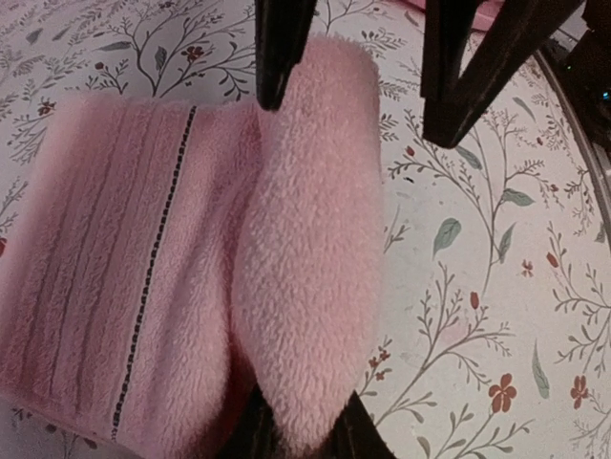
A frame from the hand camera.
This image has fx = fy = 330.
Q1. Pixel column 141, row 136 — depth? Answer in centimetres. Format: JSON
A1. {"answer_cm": 13}

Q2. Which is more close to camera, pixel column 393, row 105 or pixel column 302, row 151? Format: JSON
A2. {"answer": "pixel column 302, row 151"}

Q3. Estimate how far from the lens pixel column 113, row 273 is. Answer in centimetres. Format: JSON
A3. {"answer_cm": 11}

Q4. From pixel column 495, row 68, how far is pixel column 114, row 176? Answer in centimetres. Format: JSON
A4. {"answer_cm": 15}

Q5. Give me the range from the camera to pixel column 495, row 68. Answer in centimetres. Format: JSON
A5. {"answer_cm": 7}

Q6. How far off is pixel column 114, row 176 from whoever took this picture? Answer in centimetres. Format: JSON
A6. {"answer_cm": 12}

